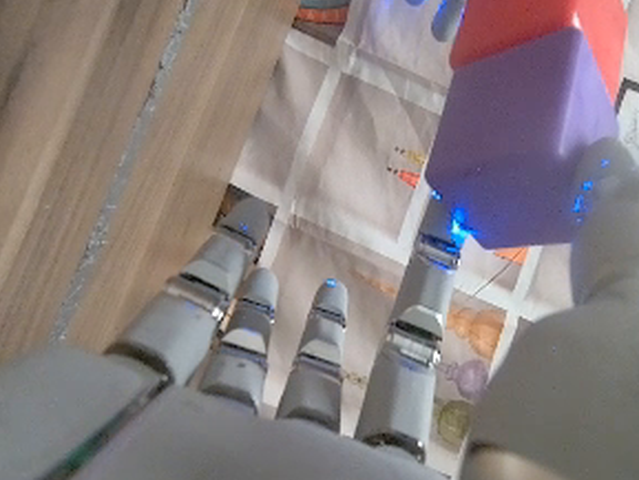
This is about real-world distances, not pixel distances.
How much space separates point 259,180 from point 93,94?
0.325 m

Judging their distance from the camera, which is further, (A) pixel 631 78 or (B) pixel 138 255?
(A) pixel 631 78

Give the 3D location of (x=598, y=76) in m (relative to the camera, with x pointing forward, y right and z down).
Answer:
(0.126, 0.073, -0.039)

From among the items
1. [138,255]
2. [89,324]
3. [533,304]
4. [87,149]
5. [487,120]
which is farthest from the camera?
[533,304]

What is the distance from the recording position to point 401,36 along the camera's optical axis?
607 mm

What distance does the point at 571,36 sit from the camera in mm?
123

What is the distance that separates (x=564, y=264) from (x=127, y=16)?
1.715ft

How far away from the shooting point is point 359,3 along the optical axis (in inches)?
24.26

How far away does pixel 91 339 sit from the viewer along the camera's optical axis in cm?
38.7

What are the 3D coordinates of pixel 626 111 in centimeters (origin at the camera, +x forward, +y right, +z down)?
(59.9, 38.5, -14.7)

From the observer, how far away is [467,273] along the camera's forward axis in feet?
1.937

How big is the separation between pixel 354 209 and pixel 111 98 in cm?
33.9

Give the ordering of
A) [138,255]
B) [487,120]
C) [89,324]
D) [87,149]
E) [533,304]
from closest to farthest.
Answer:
[487,120]
[87,149]
[89,324]
[138,255]
[533,304]

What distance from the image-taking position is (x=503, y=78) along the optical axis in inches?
5.16

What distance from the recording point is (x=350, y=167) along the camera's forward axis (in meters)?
0.608

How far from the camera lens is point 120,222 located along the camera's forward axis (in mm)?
364

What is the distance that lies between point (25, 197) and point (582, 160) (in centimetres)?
24.8

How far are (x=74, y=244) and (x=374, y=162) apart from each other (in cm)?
37.4

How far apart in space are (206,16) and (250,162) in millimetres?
233

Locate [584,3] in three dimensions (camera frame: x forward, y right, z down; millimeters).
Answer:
(129, 70, -56)

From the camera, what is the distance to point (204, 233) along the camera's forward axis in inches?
22.54

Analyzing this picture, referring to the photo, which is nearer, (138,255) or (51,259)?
(51,259)
